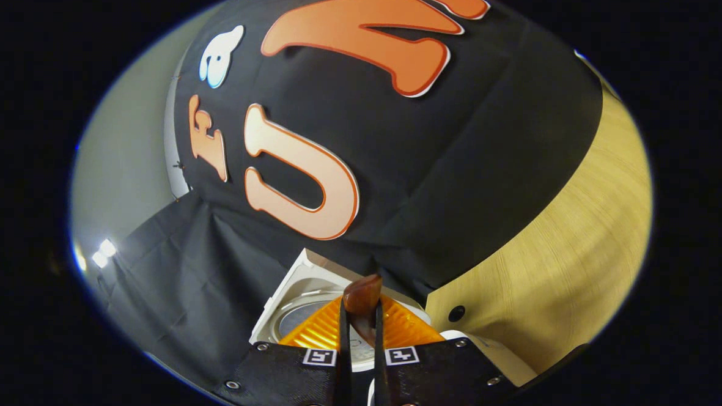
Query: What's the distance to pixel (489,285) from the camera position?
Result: Looks like 401 millimetres.
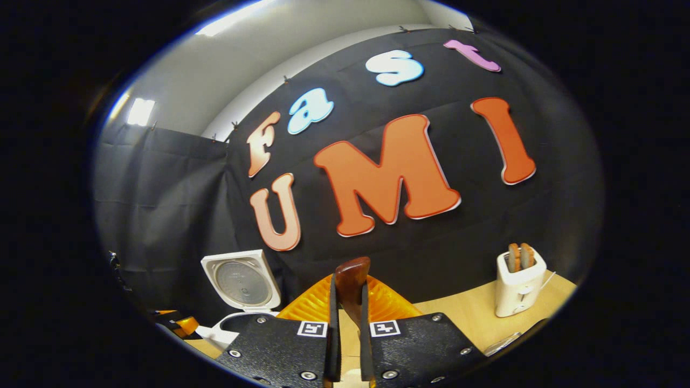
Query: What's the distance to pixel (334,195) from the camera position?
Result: Looks like 438 millimetres.
